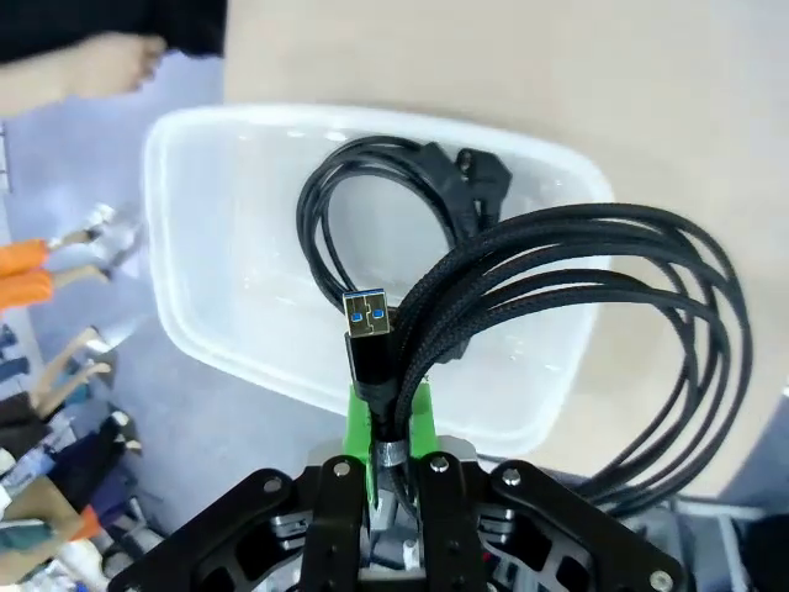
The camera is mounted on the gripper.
What would you say the width of the USB plug located at column 367, row 323 is (centimeters)? 1.1 centimeters.
